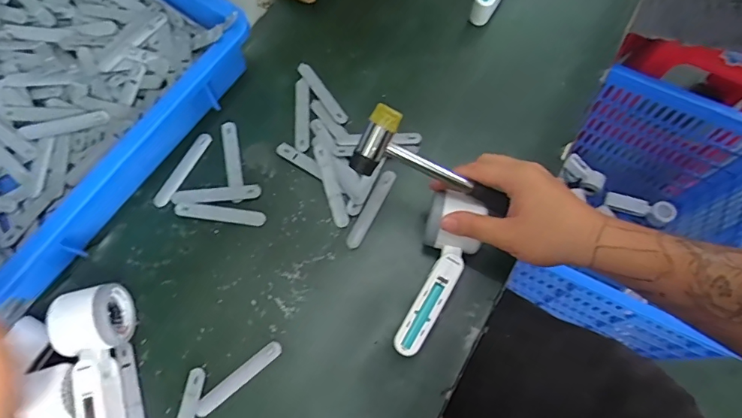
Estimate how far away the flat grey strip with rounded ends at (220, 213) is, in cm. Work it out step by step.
Opposite edges: (174, 208), (266, 220)
Physical span ≈ 10.0 cm
Apparent span = √((266 − 174)² + (220 − 208)²) = 93 px
Focal length ≈ 460 px
Depth = focal length × physical span / apparent span = 460 × 10.0 / 93 = 49.5 cm
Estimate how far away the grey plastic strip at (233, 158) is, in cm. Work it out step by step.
Opposite edges: (228, 121), (236, 186)
Physical span ≈ 7.3 cm
Apparent span = √((236 − 228)² + (186 − 121)²) = 65 px
Depth = focal length × physical span / apparent span = 460 × 7.3 / 65 = 51.7 cm
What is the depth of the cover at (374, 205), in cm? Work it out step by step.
Opposite edges: (392, 171), (349, 248)
Physical span ≈ 9.7 cm
Apparent span = √((392 − 349)² + (248 − 171)²) = 88 px
Depth = focal length × physical span / apparent span = 460 × 9.7 / 88 = 50.7 cm
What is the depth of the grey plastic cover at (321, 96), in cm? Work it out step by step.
Opposite edges: (299, 63), (345, 123)
Physical span ≈ 8.9 cm
Apparent span = √((345 − 299)² + (123 − 63)²) = 76 px
Depth = focal length × physical span / apparent span = 460 × 8.9 / 76 = 53.9 cm
